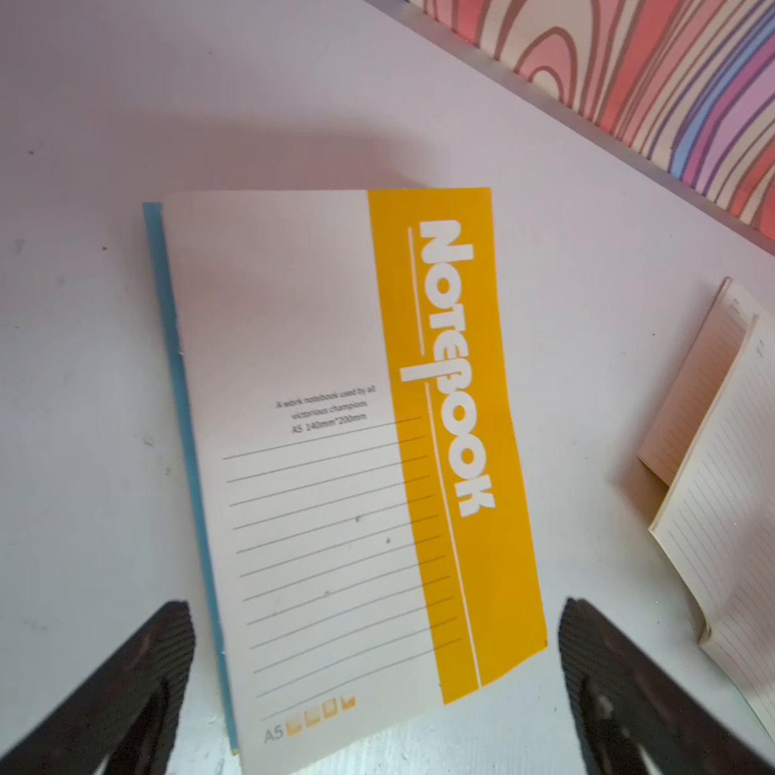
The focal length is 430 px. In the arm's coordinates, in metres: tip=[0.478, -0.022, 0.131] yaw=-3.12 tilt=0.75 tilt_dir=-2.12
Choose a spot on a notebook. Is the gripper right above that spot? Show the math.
Notebook: pixel (329, 299)
Where the gripper would land: (274, 547)
Offset right in the image ≈ 0.020 m
Offset up in the image ≈ 0.097 m
Image right, in the arm's axes = (cos(yaw), sin(yaw)) = (cos(-3.12), sin(-3.12)) = (-1.000, -0.022)
Image up, in the arm's axes = (-sin(yaw), cos(yaw)) = (0.022, -1.000)
Move = offset right × image right + offset up × image up = 0.020 × (-1.000, -0.022) + 0.097 × (0.022, -1.000) = (-0.018, -0.097) m
New position = tip + move = (0.478, -0.022) + (-0.018, -0.097) = (0.460, -0.119) m
Length of the move = √((-0.018)² + (-0.097)²) = 0.099 m
Lined up (within 0.02 m)? 0.099 ≥ 0.02, so no
